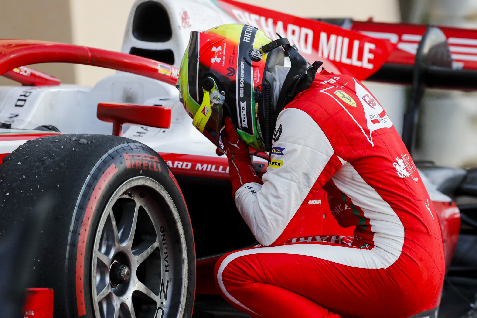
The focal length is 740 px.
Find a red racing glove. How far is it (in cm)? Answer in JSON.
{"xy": [237, 158], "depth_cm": 189.3}
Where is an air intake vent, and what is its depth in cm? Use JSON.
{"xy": [154, 54], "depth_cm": 274.6}
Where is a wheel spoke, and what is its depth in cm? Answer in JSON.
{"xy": [133, 225], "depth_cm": 159.4}
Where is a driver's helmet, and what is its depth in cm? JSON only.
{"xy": [226, 80], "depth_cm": 184.3}
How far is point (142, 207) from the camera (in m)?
1.639
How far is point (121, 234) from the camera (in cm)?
160.5
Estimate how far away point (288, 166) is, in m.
1.675
